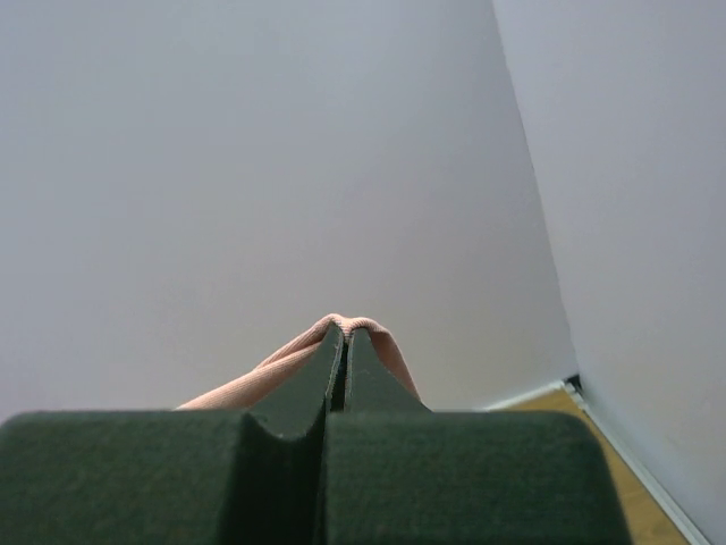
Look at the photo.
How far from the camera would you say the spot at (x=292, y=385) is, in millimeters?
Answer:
95 millimeters.
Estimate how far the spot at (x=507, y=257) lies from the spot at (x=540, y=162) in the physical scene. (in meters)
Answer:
0.164 meters.
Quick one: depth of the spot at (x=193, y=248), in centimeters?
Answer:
70.8 centimeters.
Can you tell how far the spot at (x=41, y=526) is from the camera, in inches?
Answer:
1.2 inches.
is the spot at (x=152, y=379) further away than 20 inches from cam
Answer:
Yes.
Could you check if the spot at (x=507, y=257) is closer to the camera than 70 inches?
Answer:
Yes.
